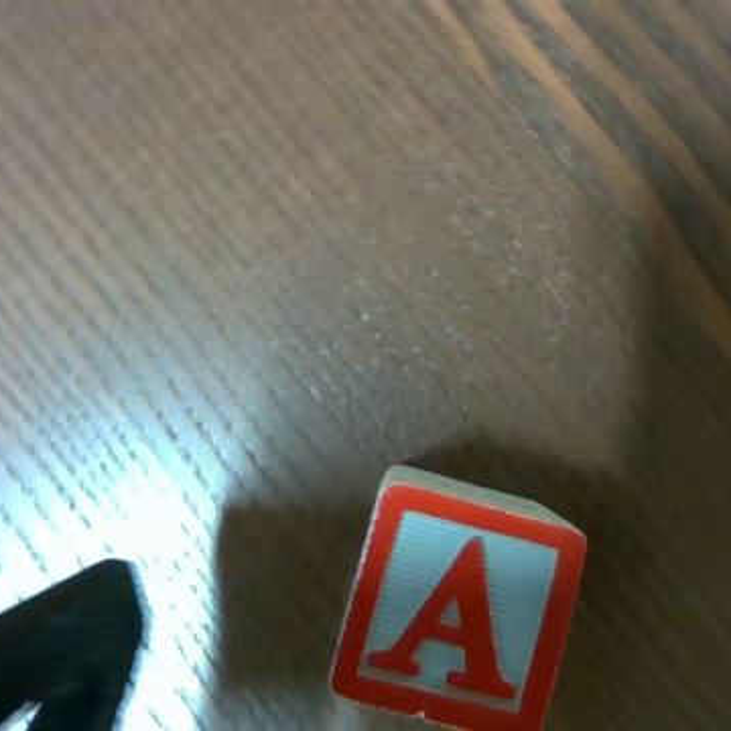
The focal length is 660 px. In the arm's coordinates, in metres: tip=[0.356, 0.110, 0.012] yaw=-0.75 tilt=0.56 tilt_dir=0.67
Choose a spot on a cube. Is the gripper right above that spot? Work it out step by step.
Cube: pixel (451, 642)
Where the gripper would land: (438, 599)
Offset right in the image ≈ 0.001 m
Offset up in the image ≈ -0.004 m
Image right, in the arm's axes = (cos(yaw), sin(yaw)) = (cos(-0.75), sin(-0.75)) = (0.732, -0.682)
Image up, in the arm's axes = (-sin(yaw), cos(yaw)) = (0.682, 0.732)
Move = offset right · image right + offset up · image up = 0.001 · (0.732, -0.682) + (-0.004) · (0.682, 0.732) = (-0.002, -0.004) m
Goal = tip + move = (0.356, 0.110) + (-0.002, -0.004) = (0.354, 0.106) m
Distance to move = √((-0.002)² + (-0.004)²) = 0.004 m
Lined up (within 0.02 m)? 0.004 < 0.02, so yes
